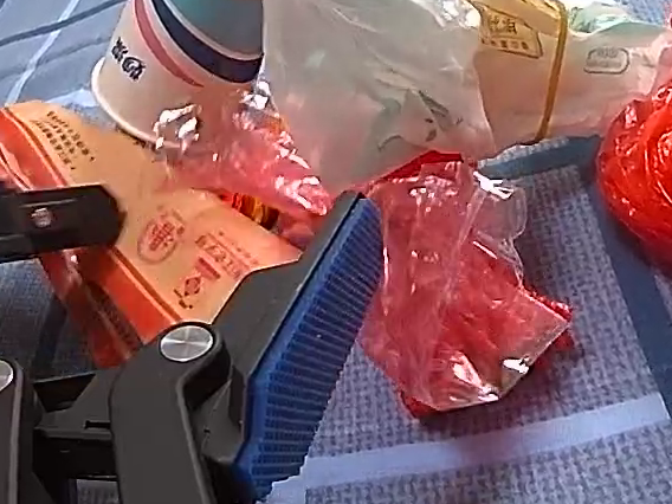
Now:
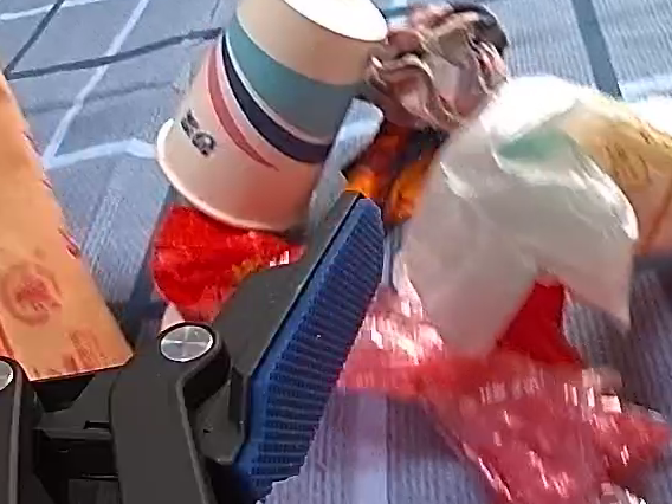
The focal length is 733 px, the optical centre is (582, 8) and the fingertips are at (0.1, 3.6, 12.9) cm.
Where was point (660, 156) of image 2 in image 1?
[544, 18]
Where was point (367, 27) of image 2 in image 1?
out of view
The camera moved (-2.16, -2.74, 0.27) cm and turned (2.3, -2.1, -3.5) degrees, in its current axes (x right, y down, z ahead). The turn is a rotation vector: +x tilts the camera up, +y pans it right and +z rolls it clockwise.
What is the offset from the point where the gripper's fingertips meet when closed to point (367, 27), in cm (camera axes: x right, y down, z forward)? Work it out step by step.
Same point in image 1: out of view, so can't triangulate
Depth by eye ≈ 24.6 cm
Right of the camera ≈ -7.4 cm
Down from the camera ≈ 0.7 cm
From the fingertips = (right, down, depth) - fingertips = (-7.4, 0.7, 24.6) - (0.1, 3.6, 12.9) = (-7.5, -2.9, 11.7) cm
Between the fingers? no
